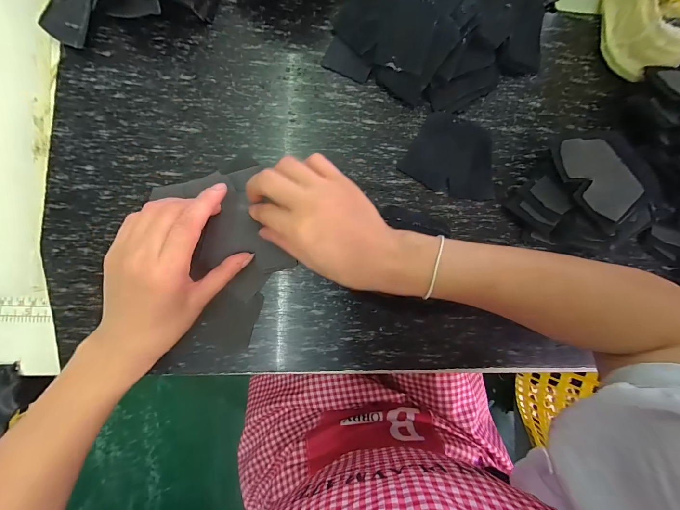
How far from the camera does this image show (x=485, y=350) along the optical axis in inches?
11.83

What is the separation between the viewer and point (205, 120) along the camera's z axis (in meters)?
0.287

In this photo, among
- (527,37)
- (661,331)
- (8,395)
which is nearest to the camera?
(661,331)

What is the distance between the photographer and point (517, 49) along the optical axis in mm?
308

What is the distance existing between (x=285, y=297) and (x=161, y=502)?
1125 millimetres

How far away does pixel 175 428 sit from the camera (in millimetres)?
957

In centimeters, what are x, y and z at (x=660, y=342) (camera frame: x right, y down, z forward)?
(22.0, 6.0, 20.3)

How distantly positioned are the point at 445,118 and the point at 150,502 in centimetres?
132.2

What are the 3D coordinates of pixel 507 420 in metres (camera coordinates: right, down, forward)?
(0.587, 0.579, 1.035)

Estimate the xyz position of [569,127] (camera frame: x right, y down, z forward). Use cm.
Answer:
(24.4, -13.5, 31.4)

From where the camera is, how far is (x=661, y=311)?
20.3 cm

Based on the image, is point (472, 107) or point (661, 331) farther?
point (472, 107)

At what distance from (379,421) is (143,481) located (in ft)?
3.264

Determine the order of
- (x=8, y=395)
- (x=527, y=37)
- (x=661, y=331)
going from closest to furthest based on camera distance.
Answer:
(x=661, y=331), (x=8, y=395), (x=527, y=37)

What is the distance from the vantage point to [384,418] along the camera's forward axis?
397mm

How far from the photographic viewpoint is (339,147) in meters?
0.297

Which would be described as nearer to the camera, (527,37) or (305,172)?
(305,172)

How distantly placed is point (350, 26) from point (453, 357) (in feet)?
1.142

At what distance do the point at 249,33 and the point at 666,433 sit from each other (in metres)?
0.450

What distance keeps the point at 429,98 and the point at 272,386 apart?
45.6 centimetres

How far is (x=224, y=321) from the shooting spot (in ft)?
0.903

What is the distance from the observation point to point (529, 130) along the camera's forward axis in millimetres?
315

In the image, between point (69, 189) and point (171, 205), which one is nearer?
point (171, 205)
